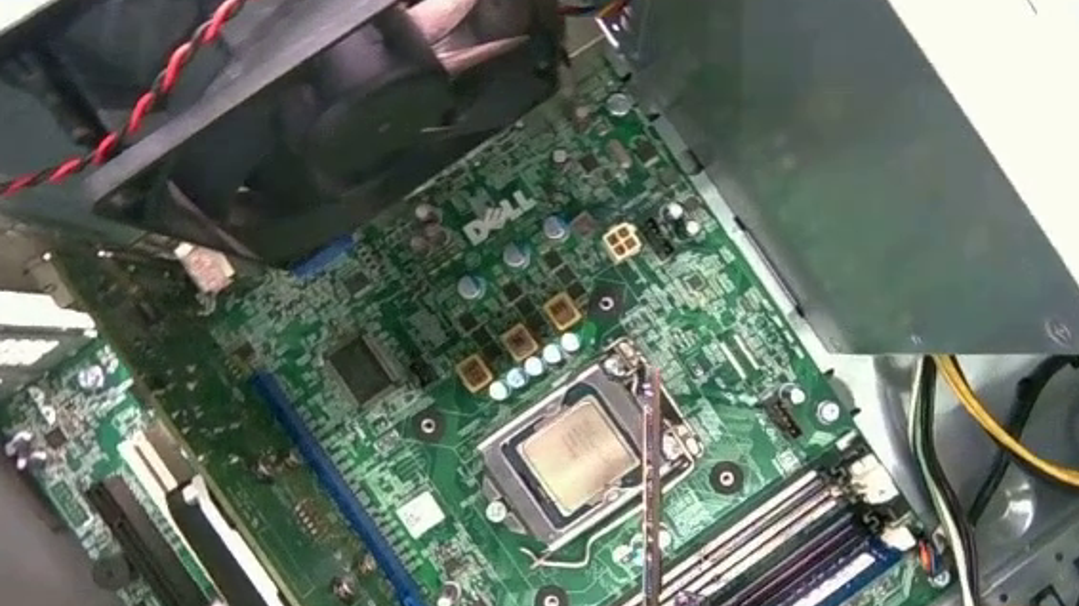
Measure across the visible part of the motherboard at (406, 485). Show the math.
Physical span ≈ 25.0 cm
Opposite edges: (121, 589), (800, 342)
Apparent span = √((800 - 121)² + (589 - 342)²) = 723 px
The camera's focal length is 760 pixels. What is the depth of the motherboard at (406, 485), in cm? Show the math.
Depth = focal length × physical span / apparent span = 760 × 25.0 / 723 = 26.3 cm
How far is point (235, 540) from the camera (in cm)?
19.0
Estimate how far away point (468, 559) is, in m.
0.263
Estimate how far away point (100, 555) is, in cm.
25.5
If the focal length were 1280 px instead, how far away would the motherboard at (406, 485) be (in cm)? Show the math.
Depth = focal length × physical span / apparent span = 1280 × 25.0 / 723 = 44.3 cm
